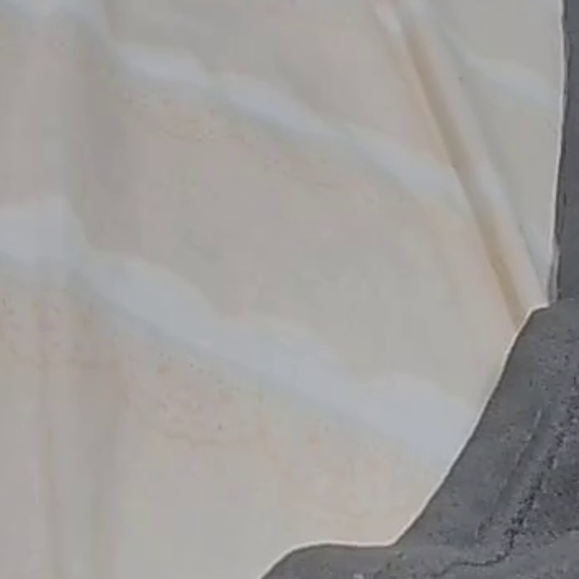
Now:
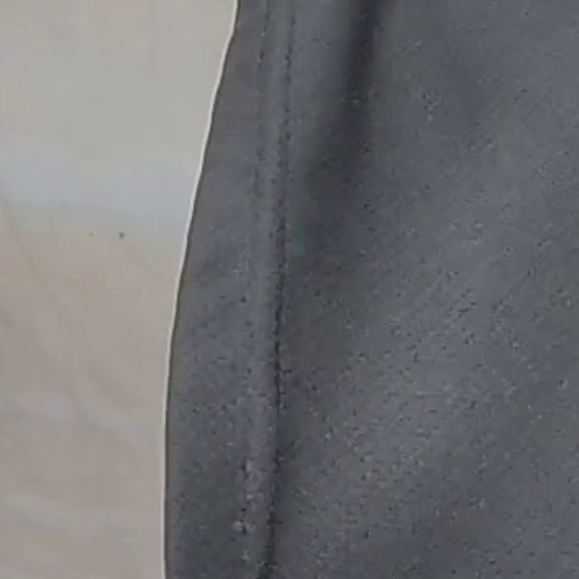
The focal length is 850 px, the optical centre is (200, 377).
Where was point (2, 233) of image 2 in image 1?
out of view
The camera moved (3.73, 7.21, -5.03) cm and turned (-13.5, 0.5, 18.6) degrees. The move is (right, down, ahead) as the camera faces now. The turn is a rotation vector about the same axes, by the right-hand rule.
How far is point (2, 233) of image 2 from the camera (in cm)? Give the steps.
Same point in image 1: out of view, so can't triangulate
Estimated depth ≈ 19.0 cm
